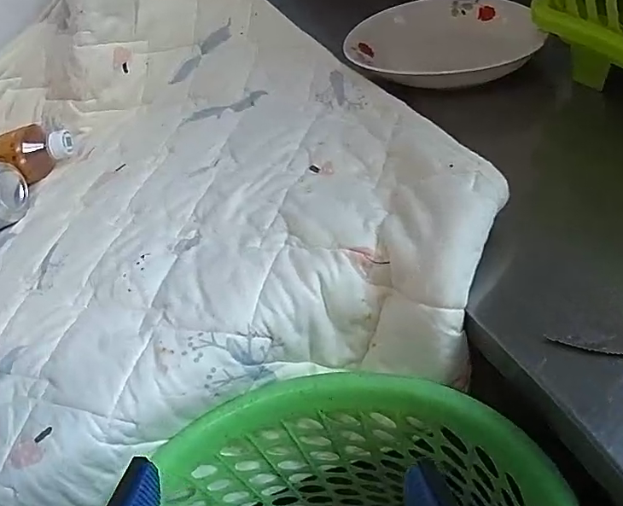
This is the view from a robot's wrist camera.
- How far off is the surface at (22, 494) from the surface at (174, 233)? Reply in plain English.
- About 20.5 centimetres apart.
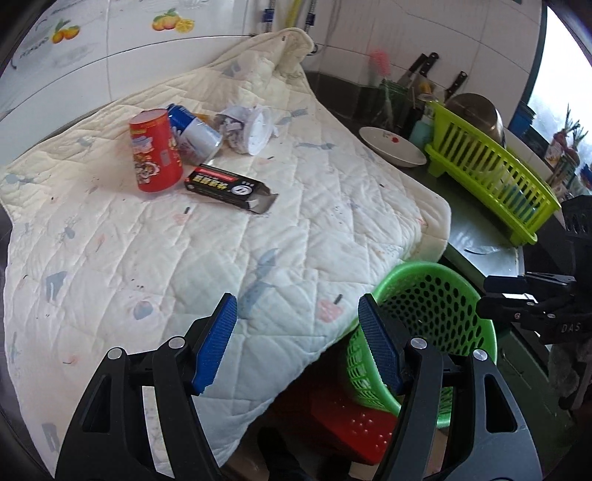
- How far off is the surface at (358, 88) from the surface at (330, 176)? Reply in plain English.
- About 42.3 centimetres apart.
